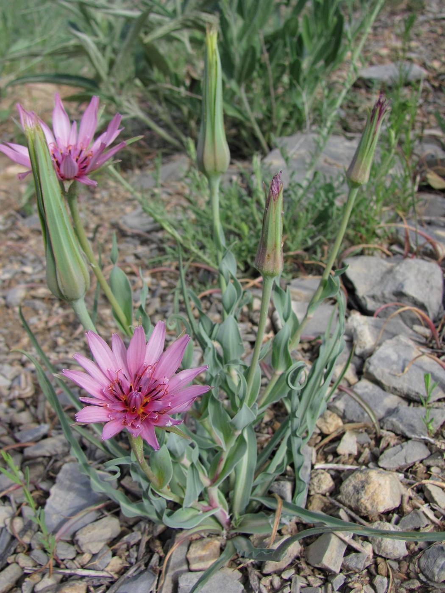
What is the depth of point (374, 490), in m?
0.218
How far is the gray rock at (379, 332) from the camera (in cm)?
29.6
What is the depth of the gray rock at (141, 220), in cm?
43.0
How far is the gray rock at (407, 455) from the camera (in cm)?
23.5
